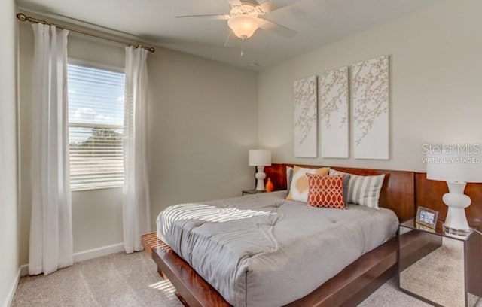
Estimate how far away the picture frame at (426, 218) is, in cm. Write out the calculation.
Edge pixels: (415, 216), (437, 221)
Physical size: about 19.6 cm
Size in the image = sqrt((437 - 415)^2 + (221 - 216)^2) = 23 px
Focal length: about 250 px
Distance = focal length * physical size / size in the image = 250 * 19.6 / 23 = 213.0 cm
